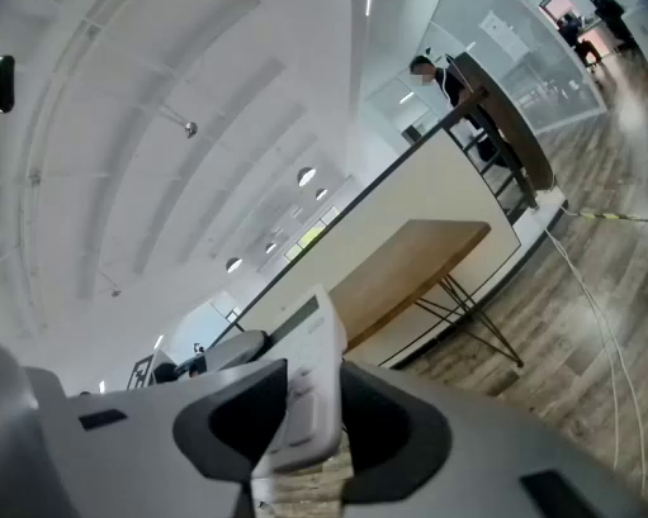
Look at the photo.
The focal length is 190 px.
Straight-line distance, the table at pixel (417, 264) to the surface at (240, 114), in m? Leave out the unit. 3.92
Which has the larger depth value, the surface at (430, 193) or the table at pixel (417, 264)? surface at (430, 193)
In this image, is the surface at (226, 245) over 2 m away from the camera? yes
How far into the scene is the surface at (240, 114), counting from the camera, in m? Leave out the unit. 2.83
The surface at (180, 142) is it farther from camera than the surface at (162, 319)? no
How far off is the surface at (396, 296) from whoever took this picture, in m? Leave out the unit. 0.51
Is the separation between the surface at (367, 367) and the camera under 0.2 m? yes
